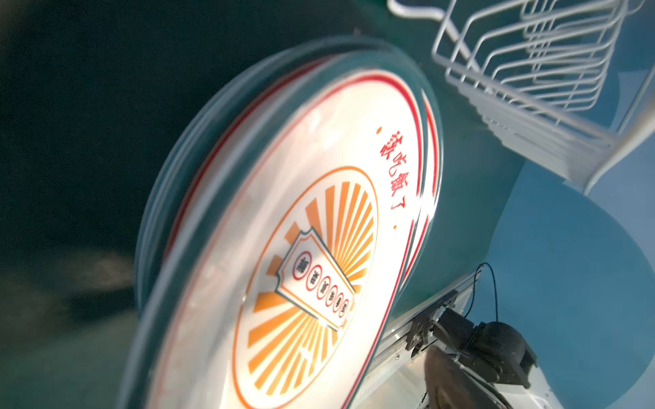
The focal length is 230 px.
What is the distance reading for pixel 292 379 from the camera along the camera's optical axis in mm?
143

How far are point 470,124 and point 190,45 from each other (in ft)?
0.912

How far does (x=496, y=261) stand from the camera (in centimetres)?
64.6

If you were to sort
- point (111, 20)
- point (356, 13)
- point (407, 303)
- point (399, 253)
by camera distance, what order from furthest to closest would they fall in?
point (407, 303) → point (399, 253) → point (356, 13) → point (111, 20)

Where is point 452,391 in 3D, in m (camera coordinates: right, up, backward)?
(0.042, -0.049, -0.074)

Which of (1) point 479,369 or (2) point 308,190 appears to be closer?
(2) point 308,190

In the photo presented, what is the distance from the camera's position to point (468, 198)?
356 millimetres

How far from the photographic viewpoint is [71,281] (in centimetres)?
8.6

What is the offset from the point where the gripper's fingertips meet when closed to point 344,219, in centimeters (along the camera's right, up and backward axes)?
(1.3, 5.5, -3.4)

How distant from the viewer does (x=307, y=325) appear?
0.466 ft

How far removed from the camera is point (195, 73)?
8.6 cm

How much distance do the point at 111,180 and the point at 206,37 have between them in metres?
0.060

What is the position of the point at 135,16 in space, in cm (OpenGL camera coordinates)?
(-5.9, 6.2, -7.2)

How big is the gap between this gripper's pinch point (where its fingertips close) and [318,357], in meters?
0.074

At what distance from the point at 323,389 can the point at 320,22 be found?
0.216 meters

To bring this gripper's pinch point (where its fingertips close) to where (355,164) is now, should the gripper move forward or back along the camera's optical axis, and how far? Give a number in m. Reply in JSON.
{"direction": "forward", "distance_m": 0.020}

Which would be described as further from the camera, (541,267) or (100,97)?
(541,267)

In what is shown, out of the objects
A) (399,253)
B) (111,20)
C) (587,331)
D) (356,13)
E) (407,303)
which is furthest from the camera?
(587,331)

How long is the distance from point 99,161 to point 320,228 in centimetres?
8.6

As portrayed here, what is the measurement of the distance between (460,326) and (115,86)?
522mm

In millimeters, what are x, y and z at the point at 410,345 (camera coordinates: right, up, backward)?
(157, -194, -406)

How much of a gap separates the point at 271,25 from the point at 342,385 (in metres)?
0.228

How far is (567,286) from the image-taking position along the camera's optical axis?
21.85 inches

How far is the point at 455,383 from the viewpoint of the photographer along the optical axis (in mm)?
73

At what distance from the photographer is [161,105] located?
84 millimetres

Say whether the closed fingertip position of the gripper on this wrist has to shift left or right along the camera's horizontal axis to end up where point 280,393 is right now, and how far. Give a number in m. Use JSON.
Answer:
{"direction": "left", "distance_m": 0.024}
